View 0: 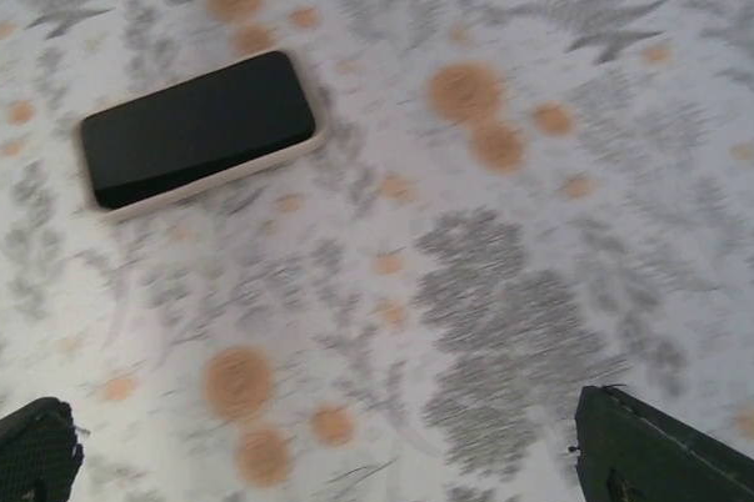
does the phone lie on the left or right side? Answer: left
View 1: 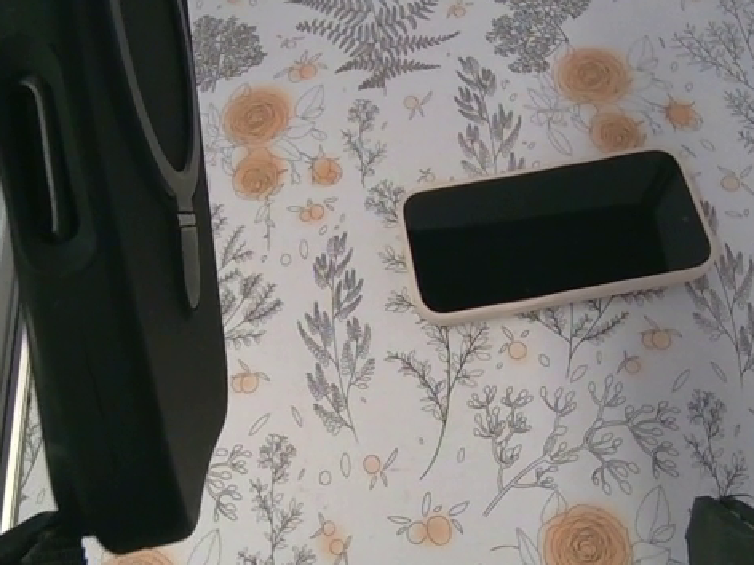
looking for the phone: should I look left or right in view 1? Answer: right
